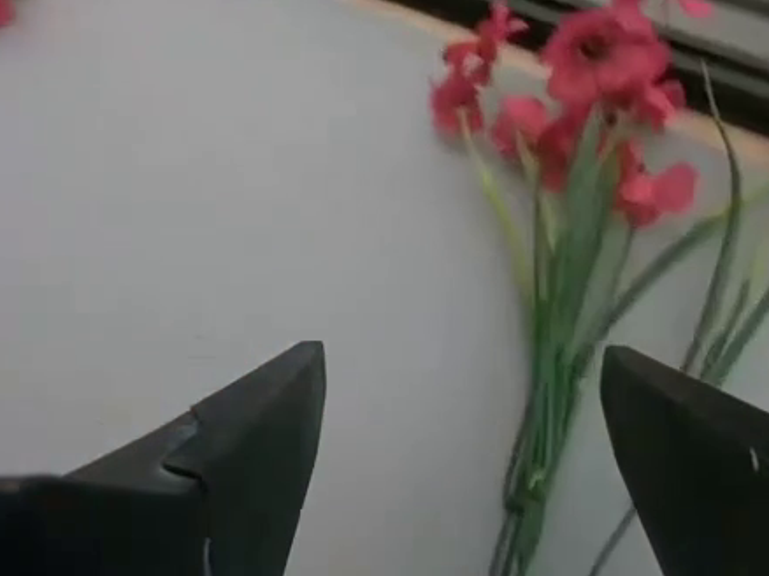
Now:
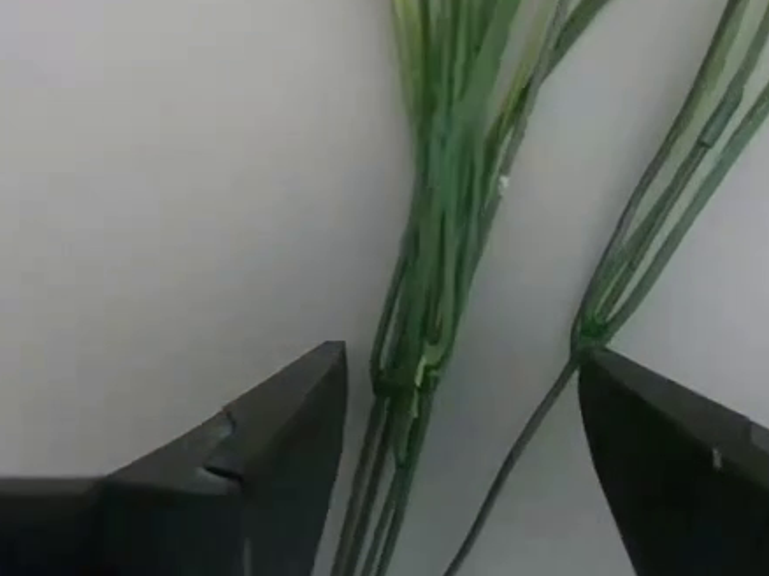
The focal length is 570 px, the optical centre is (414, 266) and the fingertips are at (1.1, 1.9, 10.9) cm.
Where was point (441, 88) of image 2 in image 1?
[546, 331]
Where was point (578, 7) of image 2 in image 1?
[618, 305]
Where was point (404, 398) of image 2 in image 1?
[525, 510]
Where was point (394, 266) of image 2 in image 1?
[515, 437]
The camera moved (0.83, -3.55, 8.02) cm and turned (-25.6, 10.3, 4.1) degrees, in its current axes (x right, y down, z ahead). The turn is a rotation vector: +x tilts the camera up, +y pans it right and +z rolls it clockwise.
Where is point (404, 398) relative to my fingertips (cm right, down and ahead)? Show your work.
In image 1: (525, 510)
Lens distortion: small
With the camera's turn undone = (525, 510) rotated by (25.6, -10.3, -4.1) degrees = (422, 236)
Disparity in y = 236 - 398 = -162 px
Pixels from centre = 236 - 266 = -30 px
Depth = (focal length × move down - pixels from centre × move ahead) / disparity = (570 × (-3.55) - (-30) × 8.02) / (-162) = (-2023.5 - (-240.6)) / (-162) = -1782.9 / (-162) = 11.0 cm
Right of the camera = (x - centre x) × depth / focal length = (404 - 414) × 11.0 / 570 = -0.2 cm
Down from the camera = (y - centre y) × depth / focal length = (398 - 266) × 11.0 / 570 = 2.5 cm
From the fingertips = (right, down, depth) - fingertips = (-0.2, 2.5, 11.0) - (1.1, 1.9, 10.9) = (-1.3, 0.6, 0.1) cm
Between the fingers? yes
